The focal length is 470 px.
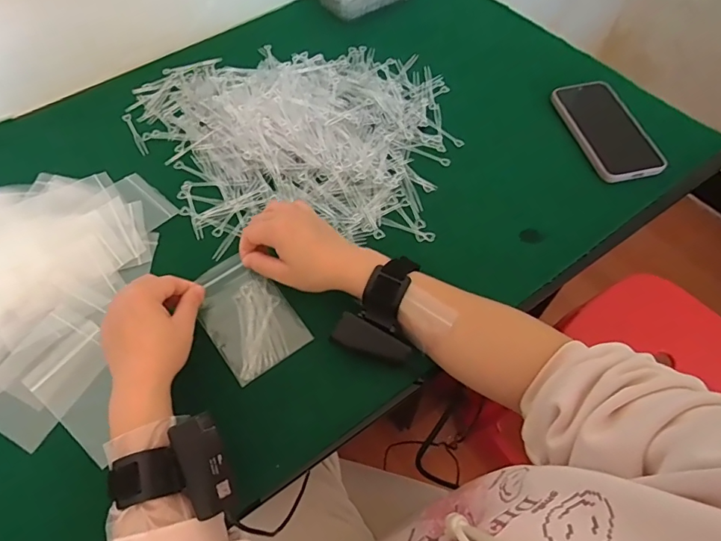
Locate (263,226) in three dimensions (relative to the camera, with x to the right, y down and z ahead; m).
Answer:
(-0.094, -0.040, 0.445)

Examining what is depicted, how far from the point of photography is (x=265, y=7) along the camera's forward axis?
766 millimetres

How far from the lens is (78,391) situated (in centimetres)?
42.3

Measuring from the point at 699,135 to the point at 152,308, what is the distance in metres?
0.659

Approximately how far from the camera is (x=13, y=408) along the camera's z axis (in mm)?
407

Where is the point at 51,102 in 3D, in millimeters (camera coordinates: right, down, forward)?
(-429, -230, 638)

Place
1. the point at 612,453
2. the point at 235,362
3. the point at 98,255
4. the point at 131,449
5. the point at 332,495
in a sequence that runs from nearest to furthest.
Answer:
the point at 612,453 → the point at 131,449 → the point at 235,362 → the point at 98,255 → the point at 332,495

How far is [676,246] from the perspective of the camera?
142.4 cm

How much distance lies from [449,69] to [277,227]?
38.7 centimetres

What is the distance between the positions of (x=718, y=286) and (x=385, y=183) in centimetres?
130.9

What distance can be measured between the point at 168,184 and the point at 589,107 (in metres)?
0.535

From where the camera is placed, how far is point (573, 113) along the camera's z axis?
0.632 m

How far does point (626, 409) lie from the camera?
0.325m

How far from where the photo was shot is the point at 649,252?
1.451 meters

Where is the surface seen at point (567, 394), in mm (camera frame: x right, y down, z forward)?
(149, 91, 350)

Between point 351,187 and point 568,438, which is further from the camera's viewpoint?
point 351,187

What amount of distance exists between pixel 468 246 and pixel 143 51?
1.782ft

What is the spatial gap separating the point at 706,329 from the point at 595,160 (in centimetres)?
44.0

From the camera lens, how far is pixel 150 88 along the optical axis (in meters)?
0.650

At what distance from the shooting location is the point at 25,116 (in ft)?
2.064

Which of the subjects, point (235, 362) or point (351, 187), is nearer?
point (235, 362)

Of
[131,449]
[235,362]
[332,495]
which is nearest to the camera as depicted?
[131,449]
